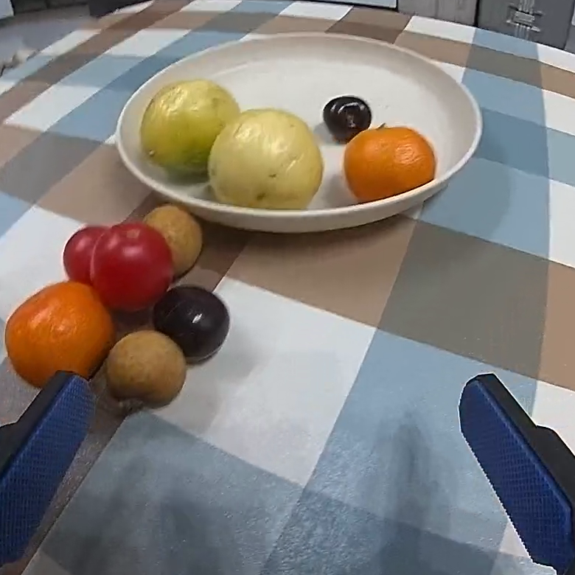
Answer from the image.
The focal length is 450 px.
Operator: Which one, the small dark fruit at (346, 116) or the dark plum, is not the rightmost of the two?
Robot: The dark plum
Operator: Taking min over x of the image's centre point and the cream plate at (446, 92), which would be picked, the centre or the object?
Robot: The centre
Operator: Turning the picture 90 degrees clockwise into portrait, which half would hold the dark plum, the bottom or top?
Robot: Top
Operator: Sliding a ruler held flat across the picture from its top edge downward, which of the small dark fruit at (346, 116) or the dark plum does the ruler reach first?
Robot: The small dark fruit
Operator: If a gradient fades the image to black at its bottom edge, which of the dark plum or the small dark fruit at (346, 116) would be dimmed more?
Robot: The dark plum
